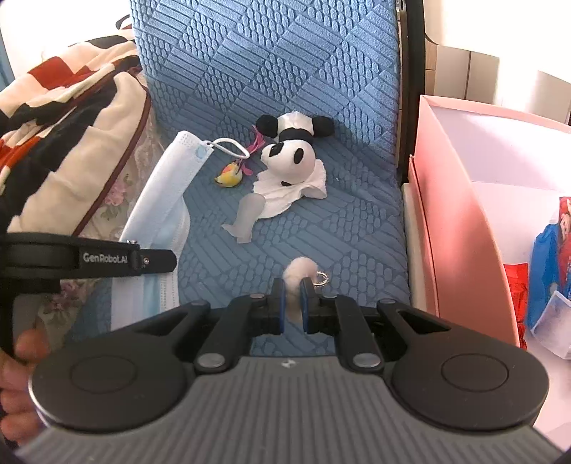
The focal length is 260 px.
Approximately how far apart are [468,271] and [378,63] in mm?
240

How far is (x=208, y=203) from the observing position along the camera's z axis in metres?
0.357

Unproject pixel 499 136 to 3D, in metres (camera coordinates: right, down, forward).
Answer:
(0.269, -0.107, 0.248)

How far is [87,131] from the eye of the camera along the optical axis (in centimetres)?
26.7

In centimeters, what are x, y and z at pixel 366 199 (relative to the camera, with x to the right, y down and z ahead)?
(9.1, -2.4, 30.4)

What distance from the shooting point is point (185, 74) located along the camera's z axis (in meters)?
0.317

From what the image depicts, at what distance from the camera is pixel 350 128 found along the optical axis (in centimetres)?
33.0

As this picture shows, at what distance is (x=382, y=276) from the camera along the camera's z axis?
24.0 centimetres

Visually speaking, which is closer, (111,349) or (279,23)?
(111,349)

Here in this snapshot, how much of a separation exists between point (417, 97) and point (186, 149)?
10.15 inches

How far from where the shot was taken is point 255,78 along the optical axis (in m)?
0.314

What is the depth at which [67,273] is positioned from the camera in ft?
0.281

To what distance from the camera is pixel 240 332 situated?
69mm

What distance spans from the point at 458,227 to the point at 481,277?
50 mm

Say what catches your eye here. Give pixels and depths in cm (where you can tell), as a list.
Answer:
- metal ring (325, 278)
- white tissue (282, 196): 32.2 cm
- panda plush (291, 154): 29.0 cm
- blue seat cushion (321, 243): 28.0 cm
- pink box (460, 200): 15.4 cm
- yellow bird toy (228, 177): 36.1 cm

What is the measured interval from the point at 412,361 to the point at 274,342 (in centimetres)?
17.7

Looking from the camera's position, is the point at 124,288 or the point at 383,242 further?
the point at 383,242

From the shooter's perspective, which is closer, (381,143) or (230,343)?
(230,343)
